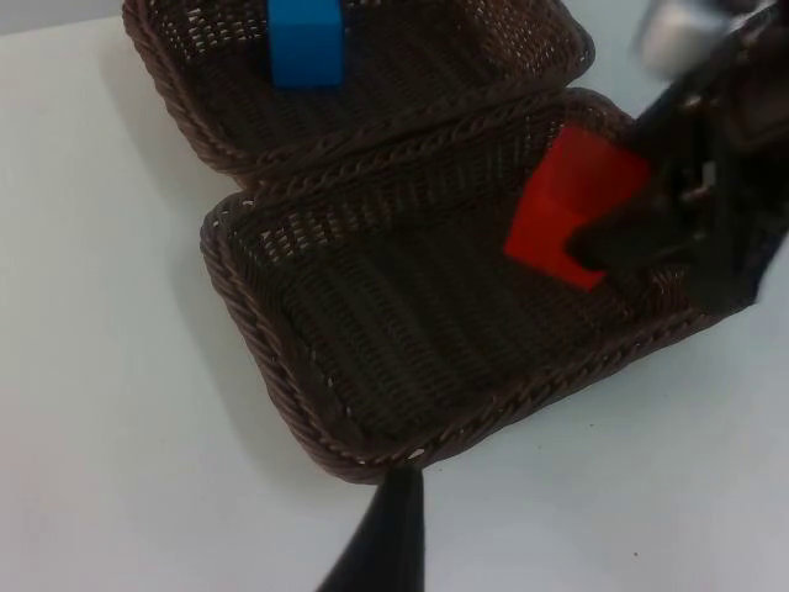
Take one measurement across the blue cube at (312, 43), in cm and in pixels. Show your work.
True size ≈ 5.1 cm
Edges: (269, 43), (343, 43)
Size in pixels = 343 - 269 = 74 px
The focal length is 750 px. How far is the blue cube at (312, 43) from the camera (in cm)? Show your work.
Depth = focal length × true size / size in pixels = 750 × 5.1 / 74 = 51.7 cm
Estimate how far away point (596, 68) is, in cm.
63.3
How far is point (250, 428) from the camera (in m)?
0.43
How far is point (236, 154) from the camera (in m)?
0.45
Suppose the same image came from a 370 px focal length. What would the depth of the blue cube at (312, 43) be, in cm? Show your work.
Depth = focal length × true size / size in pixels = 370 × 5.1 / 74 = 25.5 cm
